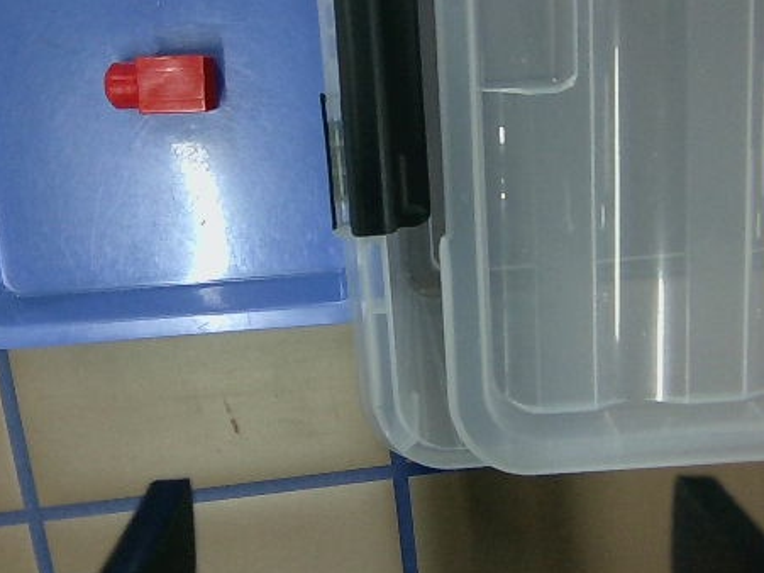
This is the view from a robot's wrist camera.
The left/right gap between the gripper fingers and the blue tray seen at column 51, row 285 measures 0.210 metres to the left.
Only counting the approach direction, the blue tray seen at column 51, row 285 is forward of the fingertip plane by 0.315 metres.
